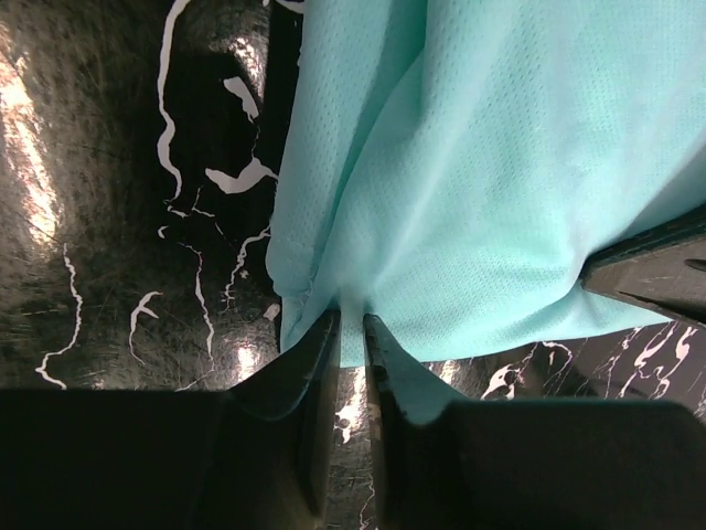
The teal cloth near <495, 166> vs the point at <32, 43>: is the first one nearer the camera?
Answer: Nope
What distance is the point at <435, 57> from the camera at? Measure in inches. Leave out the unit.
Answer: 4
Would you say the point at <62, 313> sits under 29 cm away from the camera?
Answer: Yep
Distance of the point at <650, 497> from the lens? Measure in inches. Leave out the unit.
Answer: 1
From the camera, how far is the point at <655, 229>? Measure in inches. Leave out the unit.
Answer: 7
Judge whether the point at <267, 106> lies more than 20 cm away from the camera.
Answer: Nope
